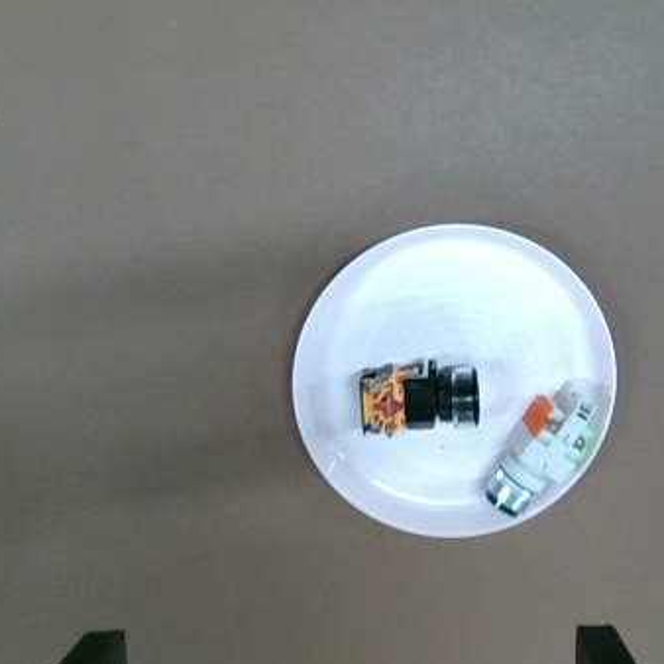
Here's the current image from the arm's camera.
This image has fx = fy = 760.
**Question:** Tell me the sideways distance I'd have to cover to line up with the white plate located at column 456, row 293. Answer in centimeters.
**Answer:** 4.5 to the right

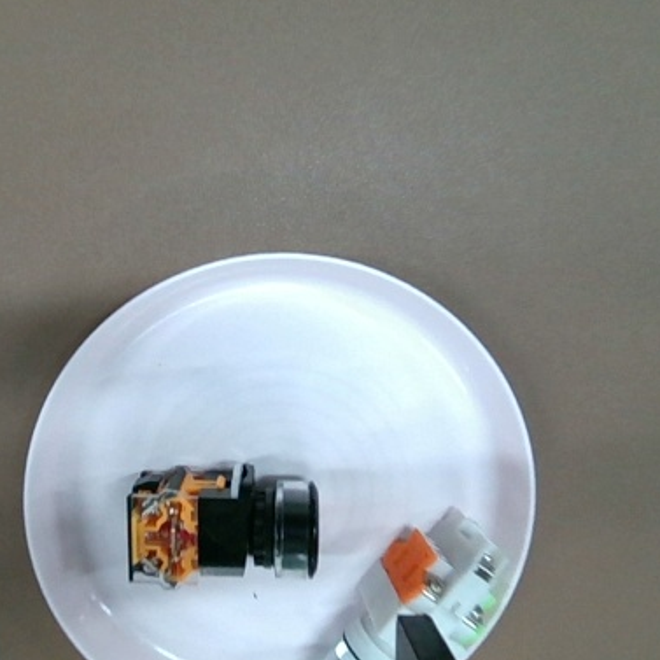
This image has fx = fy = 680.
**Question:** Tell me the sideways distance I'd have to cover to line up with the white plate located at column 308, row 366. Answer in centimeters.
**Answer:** 3.7 to the right

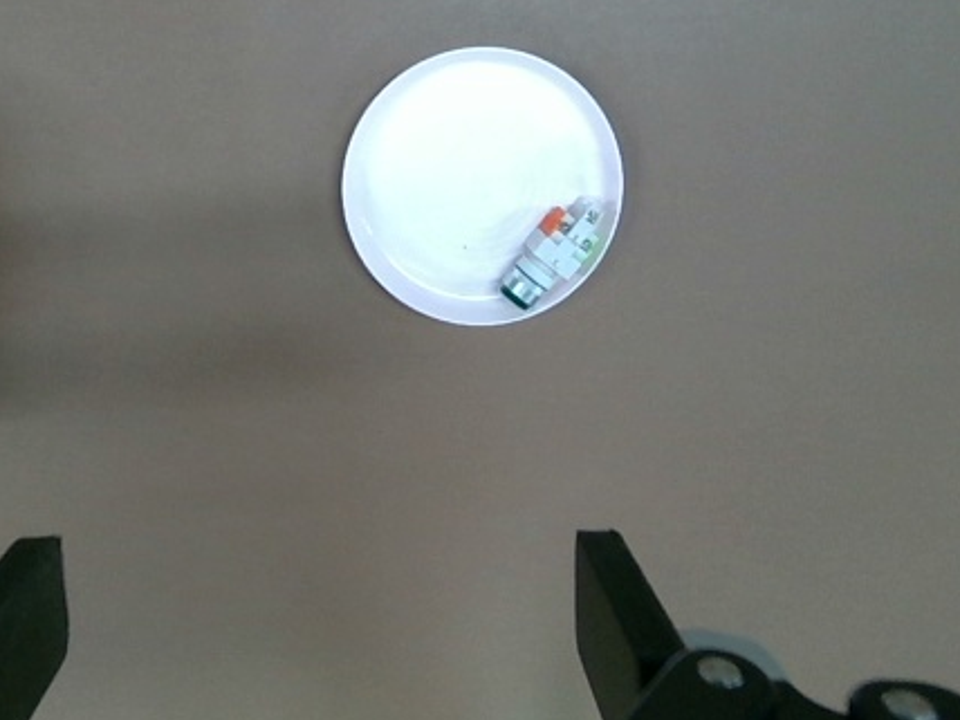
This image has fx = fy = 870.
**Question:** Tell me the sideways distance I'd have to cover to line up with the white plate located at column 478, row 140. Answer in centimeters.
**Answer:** 8.3 to the right

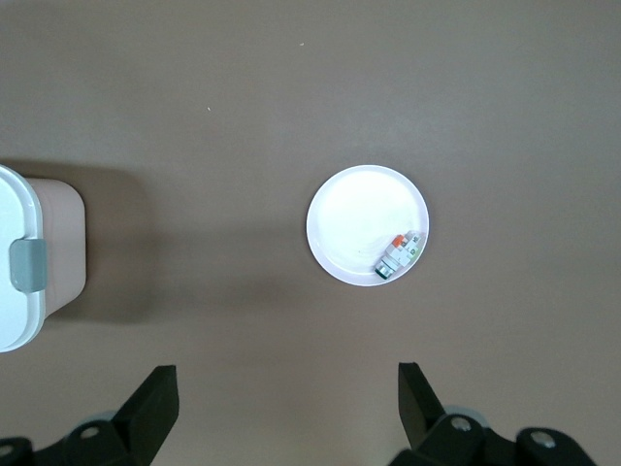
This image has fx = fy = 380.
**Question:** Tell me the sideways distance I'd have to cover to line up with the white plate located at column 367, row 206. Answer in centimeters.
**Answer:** 9.9 to the right

